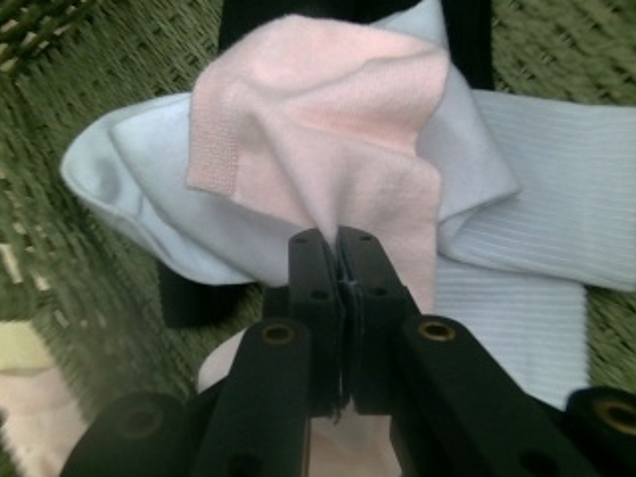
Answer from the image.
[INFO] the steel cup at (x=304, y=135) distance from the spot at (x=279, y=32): not in frame
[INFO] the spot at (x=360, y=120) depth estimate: 0.120 m
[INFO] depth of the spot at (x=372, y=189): 0.124 m
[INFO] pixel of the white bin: not in frame
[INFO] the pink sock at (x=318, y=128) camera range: 0.119 m
